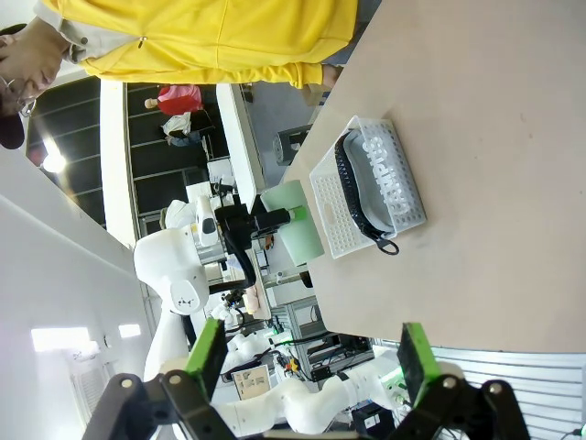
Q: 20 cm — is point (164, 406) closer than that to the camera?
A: Yes.
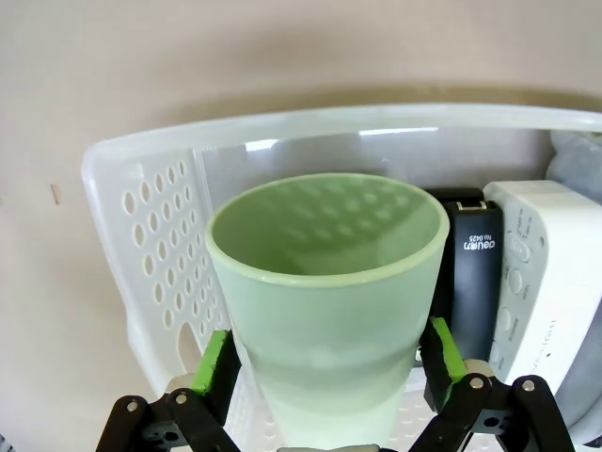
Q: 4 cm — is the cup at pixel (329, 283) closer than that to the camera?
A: No.
